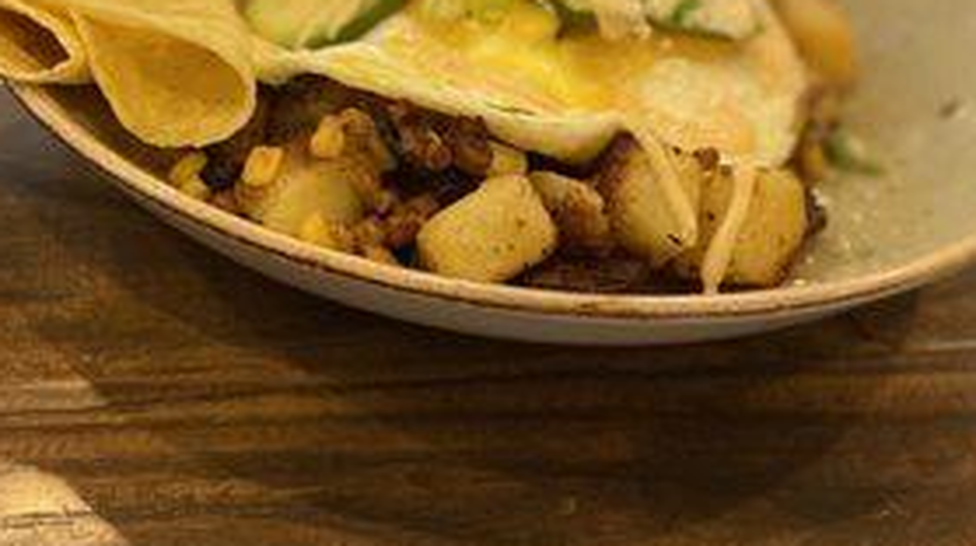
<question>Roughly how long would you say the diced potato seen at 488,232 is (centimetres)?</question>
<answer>Best guess, 2.4 cm.</answer>
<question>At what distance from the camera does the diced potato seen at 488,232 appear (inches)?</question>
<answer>Close to 14.9 in.</answer>
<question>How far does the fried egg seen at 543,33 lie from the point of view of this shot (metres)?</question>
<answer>0.420 m from the camera.</answer>
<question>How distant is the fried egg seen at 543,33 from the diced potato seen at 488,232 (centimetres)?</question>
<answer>They're about 5.7 cm apart.</answer>
